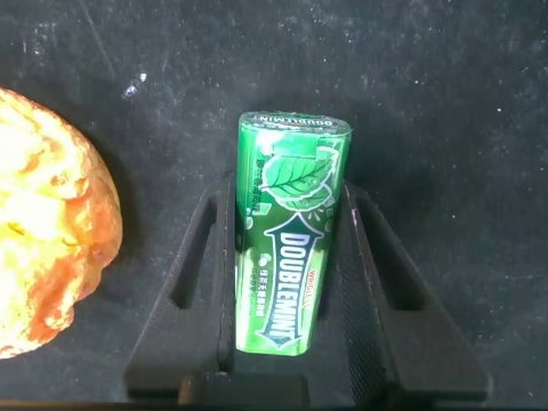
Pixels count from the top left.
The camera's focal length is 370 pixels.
Prompt: Depth to the slim green gum pack at [284, 233], please. Answer in centimeters.
Response: 11.1 centimetres

Prompt: Pixel [134, 235] — depth? Answer in centimeters.
Response: 12.7 centimetres

Prompt: How far does the camera sit from pixel [8, 161]? Answer in centimeters.
Response: 8.4 centimetres

Prompt: From the camera's point of view, which is nearer: pixel [122, 234] or pixel [545, 74]?
Response: pixel [545, 74]

Prompt: 5 centimetres — is pixel [191, 164] closer than that to the camera?
Response: no

Prompt: Is pixel [144, 83] further away from the camera than pixel [528, 341]?
Response: no

Prompt: How long would a straight line from the slim green gum pack at [284, 233] to pixel [528, 341] be? Answer in centimeters.
Response: 11.5 centimetres

Prompt: How far is it from pixel [134, 235] over to pixel [122, 234]? Answer in centimeters.
Response: 0.4 centimetres

